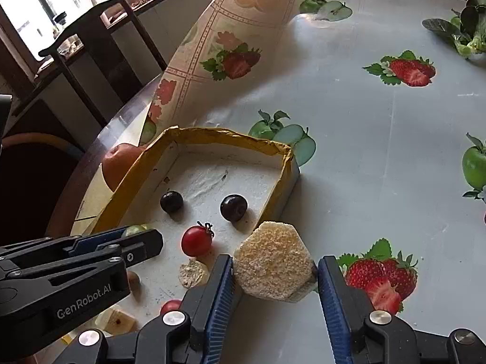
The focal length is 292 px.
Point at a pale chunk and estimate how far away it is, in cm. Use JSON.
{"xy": [272, 267], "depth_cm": 12.0}
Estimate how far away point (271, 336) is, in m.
0.225
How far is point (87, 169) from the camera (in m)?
0.542
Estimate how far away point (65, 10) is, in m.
0.843
